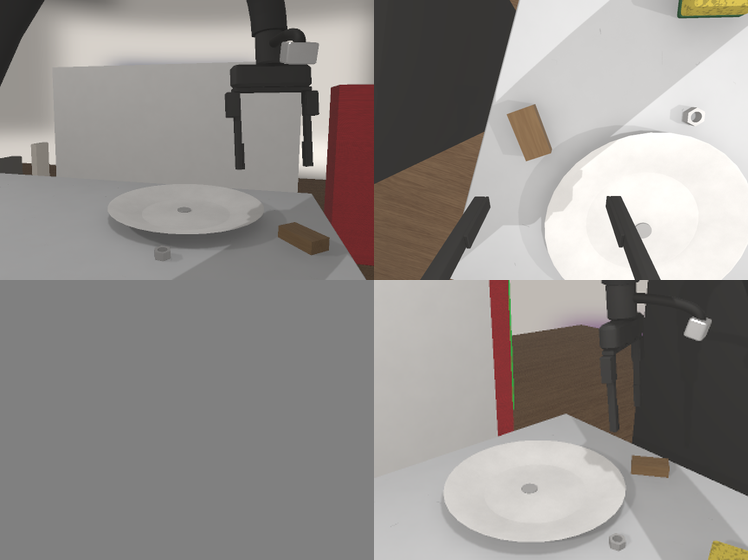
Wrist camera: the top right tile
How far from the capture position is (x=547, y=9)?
209 mm

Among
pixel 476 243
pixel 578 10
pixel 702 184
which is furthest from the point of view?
pixel 476 243

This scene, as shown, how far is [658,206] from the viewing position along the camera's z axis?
0.851 feet

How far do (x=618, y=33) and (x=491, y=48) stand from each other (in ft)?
2.381

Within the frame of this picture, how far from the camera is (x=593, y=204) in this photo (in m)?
0.261

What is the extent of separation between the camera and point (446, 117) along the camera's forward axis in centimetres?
63.9

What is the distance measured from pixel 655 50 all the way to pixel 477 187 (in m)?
0.283

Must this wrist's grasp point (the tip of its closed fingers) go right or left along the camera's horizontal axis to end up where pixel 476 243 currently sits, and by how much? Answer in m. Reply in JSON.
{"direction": "left", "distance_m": 0.116}

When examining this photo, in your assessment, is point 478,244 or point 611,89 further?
point 478,244

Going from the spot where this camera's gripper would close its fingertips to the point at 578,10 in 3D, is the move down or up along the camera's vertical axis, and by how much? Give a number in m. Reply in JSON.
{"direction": "up", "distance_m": 0.192}

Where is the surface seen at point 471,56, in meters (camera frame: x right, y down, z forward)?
(-0.312, -0.290, 0.663)

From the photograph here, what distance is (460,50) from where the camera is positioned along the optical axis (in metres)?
0.593

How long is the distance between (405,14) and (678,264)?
0.651 meters

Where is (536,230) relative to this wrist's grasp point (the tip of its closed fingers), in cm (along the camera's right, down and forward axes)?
(-2.6, 8.3, 12.5)

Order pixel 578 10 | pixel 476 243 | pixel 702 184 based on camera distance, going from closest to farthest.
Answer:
pixel 578 10, pixel 702 184, pixel 476 243

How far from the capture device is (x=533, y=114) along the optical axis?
0.720 feet

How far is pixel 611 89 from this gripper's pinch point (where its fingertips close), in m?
0.152

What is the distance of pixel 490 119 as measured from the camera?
240mm

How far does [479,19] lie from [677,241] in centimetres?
78.6

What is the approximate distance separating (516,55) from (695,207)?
303 mm

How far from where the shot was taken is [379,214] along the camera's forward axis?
133.6 centimetres

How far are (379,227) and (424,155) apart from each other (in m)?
1.297

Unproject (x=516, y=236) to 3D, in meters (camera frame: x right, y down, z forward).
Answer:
(-0.065, 0.143, 0.281)

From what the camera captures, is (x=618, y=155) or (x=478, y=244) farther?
(x=478, y=244)

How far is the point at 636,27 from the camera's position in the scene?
212mm

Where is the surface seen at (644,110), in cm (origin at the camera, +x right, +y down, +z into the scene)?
(10.3, -3.7, 23.3)

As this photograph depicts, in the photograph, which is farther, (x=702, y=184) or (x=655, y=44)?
(x=702, y=184)
